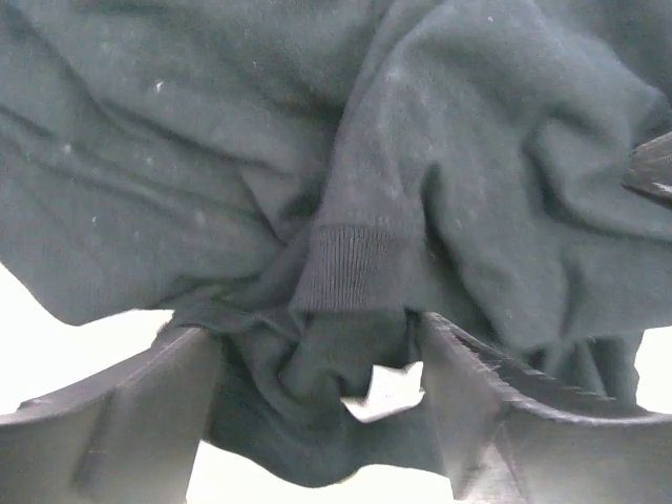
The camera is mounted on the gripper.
Input: Give the pixel coordinates of the white tag. Don't guess: give "none" if it isn't shown.
Output: (389, 391)
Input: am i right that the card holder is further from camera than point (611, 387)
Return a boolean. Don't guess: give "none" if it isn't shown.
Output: none
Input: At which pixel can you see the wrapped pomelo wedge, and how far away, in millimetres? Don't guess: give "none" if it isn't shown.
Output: none
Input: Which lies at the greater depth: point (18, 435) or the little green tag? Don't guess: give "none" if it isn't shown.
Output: none
Input: How far is point (234, 275) to point (71, 377)? I need it in millimetres. Leave out the unit.
Output: 65
